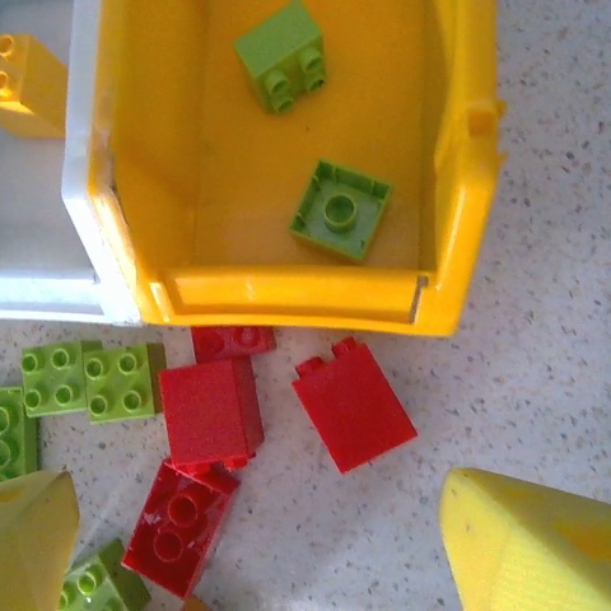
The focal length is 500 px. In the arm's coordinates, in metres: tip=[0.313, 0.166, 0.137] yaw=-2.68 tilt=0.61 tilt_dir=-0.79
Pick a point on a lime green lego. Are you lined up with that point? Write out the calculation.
Lime green lego: pixel (280, 54)
Where the gripper would land if lowered straight down: (313, 432)
Offset right in the image ≈ -0.007 m
Offset up in the image ≈ 0.145 m
Image right, in the arm's axes = (cos(yaw), sin(yaw)) = (cos(-2.68), sin(-2.68)) = (-0.895, -0.445)
Image up, in the arm's axes = (-sin(yaw), cos(yaw)) = (0.445, -0.895)
Move = offset right × image right + offset up × image up = -0.007 × (-0.895, -0.445) + 0.145 × (0.445, -0.895) = (0.071, -0.127) m
New position = tip + move = (0.313, 0.166) + (0.071, -0.127) = (0.384, 0.039) m
Length of the move = √(0.071² + (-0.127)²) = 0.145 m
Lined up (within 0.02 m)? 0.145 ≥ 0.02, so no
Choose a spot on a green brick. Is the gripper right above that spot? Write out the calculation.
Green brick: pixel (337, 219)
Where the gripper would land if lowered straight down: (313, 432)
Offset right in the image ≈ 0.011 m
Offset up in the image ≈ 0.083 m
Image right, in the arm's axes = (cos(yaw), sin(yaw)) = (cos(-2.68), sin(-2.68)) = (-0.895, -0.445)
Image up, in the arm's axes = (-sin(yaw), cos(yaw)) = (0.445, -0.895)
Move = offset right × image right + offset up × image up = 0.011 × (-0.895, -0.445) + 0.083 × (0.445, -0.895) = (0.027, -0.079) m
New position = tip + move = (0.313, 0.166) + (0.027, -0.079) = (0.340, 0.087) m
Length of the move = √(0.027² + (-0.079)²) = 0.083 m
Lined up (within 0.02 m)? 0.083 ≥ 0.02, so no
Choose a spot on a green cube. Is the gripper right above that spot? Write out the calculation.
Green cube: pixel (51, 368)
Where the gripper would land if lowered straight down: (313, 432)
Offset right in the image ≈ -0.117 m
Offset up in the image ≈ 0.025 m
Image right, in the arm's axes = (cos(yaw), sin(yaw)) = (cos(-2.68), sin(-2.68)) = (-0.895, -0.445)
Image up, in the arm's axes = (-sin(yaw), cos(yaw)) = (0.445, -0.895)
Move = offset right × image right + offset up × image up = -0.117 × (-0.895, -0.445) + 0.025 × (0.445, -0.895) = (0.116, 0.030) m
New position = tip + move = (0.313, 0.166) + (0.116, 0.030) = (0.429, 0.196) m
Length of the move = √(0.116² + 0.030²) = 0.120 m
Lined up (within 0.02 m)? 0.120 ≥ 0.02, so no
